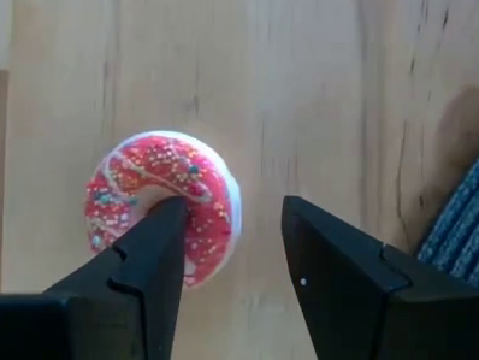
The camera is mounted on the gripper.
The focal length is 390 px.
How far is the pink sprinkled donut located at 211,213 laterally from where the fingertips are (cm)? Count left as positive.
+0.8

